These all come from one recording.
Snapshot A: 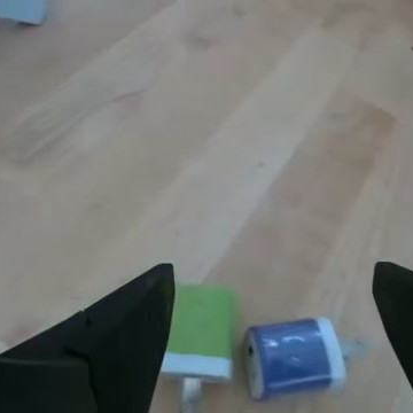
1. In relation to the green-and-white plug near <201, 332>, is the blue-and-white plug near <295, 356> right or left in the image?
Right.
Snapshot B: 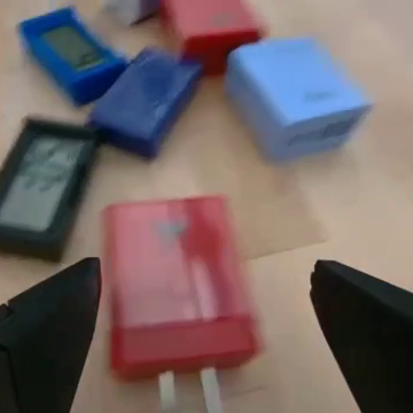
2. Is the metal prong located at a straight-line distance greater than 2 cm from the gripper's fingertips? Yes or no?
Yes.
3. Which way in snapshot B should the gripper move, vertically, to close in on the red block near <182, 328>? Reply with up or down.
Down.
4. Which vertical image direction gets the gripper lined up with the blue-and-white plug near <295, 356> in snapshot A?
Down.
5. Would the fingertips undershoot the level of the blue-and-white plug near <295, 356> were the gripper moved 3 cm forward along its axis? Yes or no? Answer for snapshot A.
No.
